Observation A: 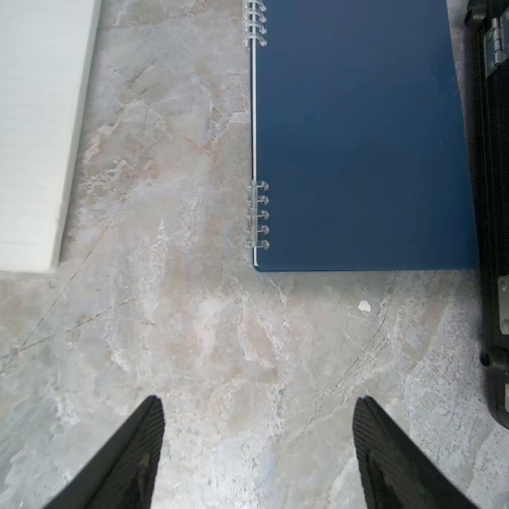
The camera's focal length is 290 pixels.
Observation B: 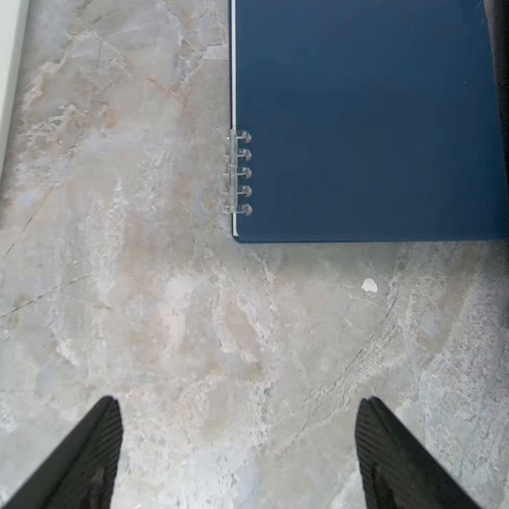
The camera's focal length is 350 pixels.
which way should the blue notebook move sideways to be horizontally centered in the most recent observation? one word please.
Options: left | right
left
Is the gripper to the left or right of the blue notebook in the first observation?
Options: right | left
left
